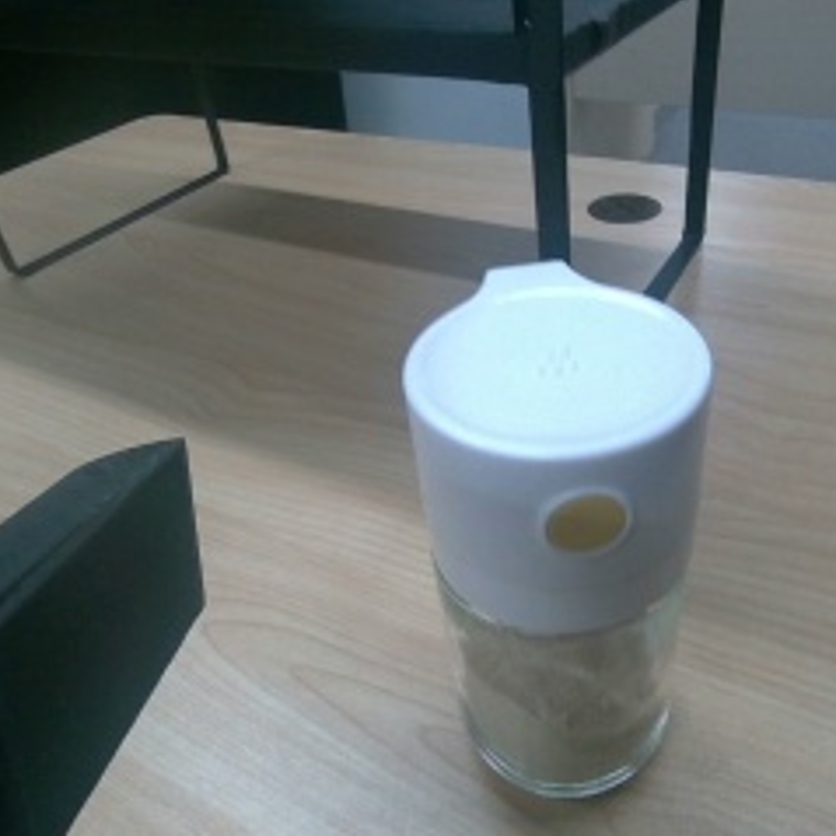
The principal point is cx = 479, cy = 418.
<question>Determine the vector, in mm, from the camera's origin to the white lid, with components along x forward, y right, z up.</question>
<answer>(153, 16, -24)</answer>
